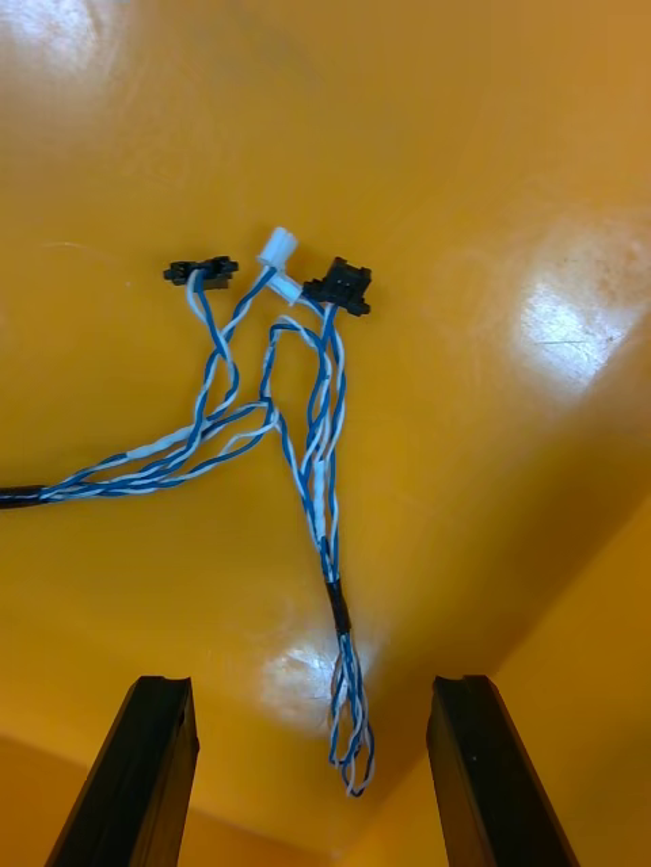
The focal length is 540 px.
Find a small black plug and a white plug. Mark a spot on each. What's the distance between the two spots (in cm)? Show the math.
Small black plug: at (342, 285), depth: about 11.5 cm
White plug: at (281, 245), depth: about 11.4 cm
Offset in the image plane: about 1.5 cm
Depth offset = 11.5 - 11.4 = 0.1 cm
Distance = sqrt(offset in the image plane^2 + depth offset^2) = sqrt(1.5^2 + 0.1^2) = 1.5 cm
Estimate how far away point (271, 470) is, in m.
0.138
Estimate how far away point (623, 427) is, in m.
0.137
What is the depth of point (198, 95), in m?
0.110
